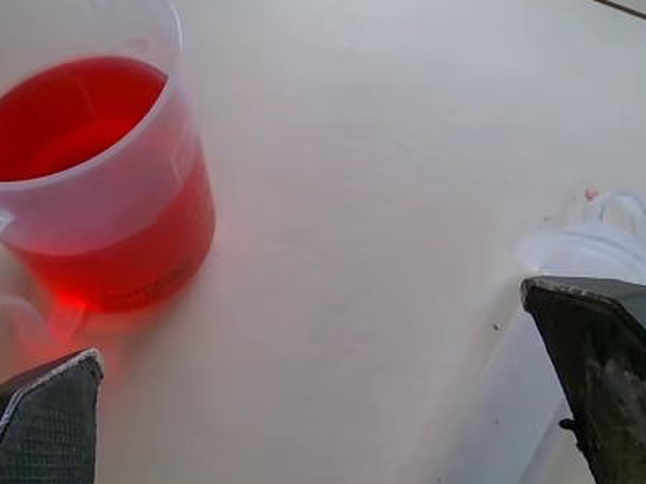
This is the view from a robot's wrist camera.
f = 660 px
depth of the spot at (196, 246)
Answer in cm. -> 24.7 cm.
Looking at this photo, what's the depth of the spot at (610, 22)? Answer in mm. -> 332 mm.
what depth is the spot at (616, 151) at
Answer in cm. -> 29.4 cm.
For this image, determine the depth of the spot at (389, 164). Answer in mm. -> 284 mm.
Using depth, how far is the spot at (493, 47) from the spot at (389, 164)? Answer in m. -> 0.083 m.
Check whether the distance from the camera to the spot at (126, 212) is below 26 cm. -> Yes.
